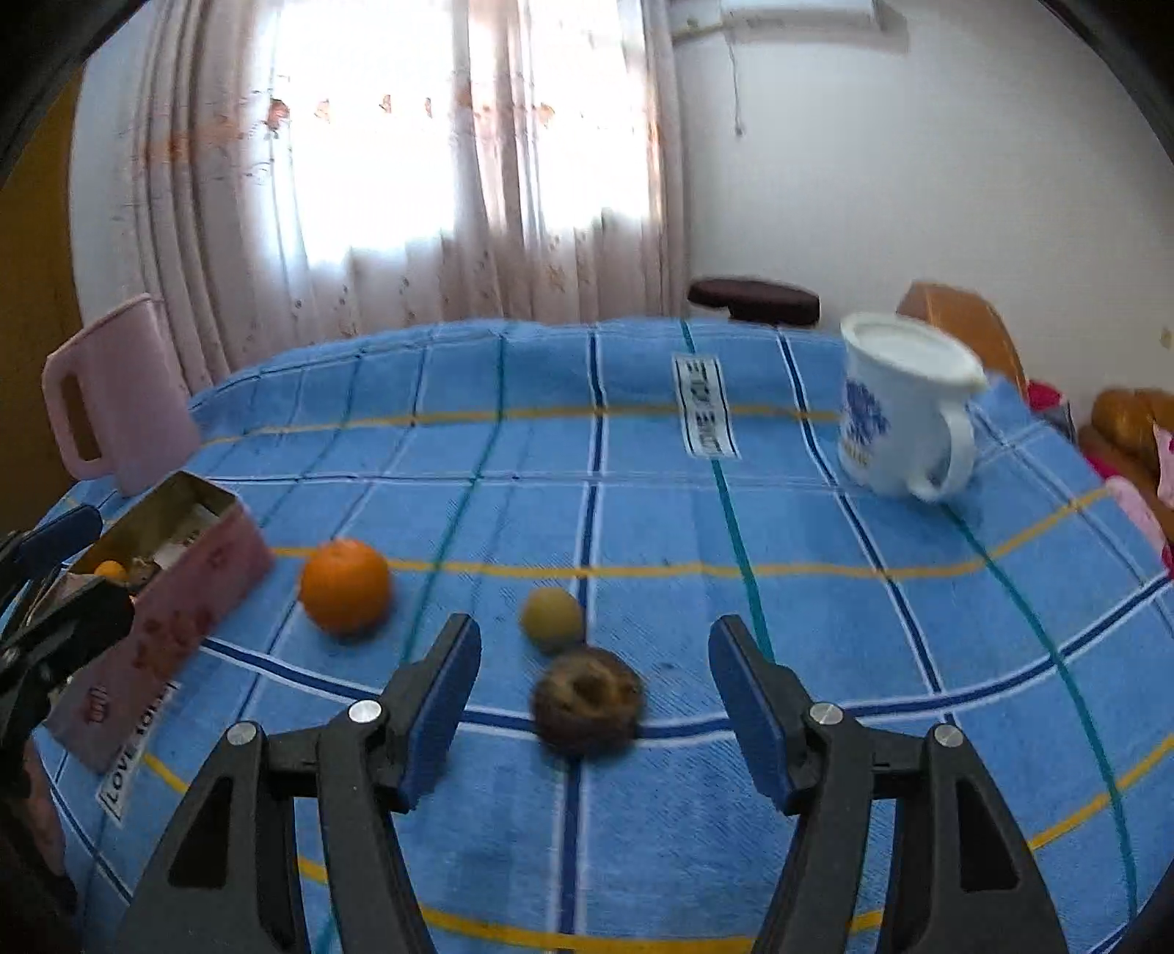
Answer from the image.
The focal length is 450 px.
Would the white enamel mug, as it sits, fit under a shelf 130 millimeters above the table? Yes.
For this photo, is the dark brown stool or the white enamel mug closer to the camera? The white enamel mug.
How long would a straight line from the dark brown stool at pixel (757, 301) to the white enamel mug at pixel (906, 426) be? 1733 millimeters.
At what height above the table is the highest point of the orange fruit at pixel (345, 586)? 31 millimeters.
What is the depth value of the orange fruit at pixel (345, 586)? 174 millimeters.
